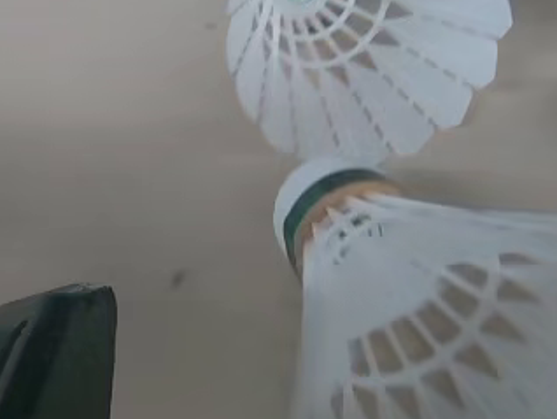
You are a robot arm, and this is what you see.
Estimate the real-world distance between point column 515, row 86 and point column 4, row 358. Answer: Going straight from point column 515, row 86 to point column 4, row 358 covers 5.3 inches.
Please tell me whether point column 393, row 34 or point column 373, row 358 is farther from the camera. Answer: Checking point column 393, row 34 against point column 373, row 358, the farther from the camera turns out to be point column 393, row 34.
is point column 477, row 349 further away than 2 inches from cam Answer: Yes.
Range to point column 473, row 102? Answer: The camera is separated from point column 473, row 102 by 6.5 inches.
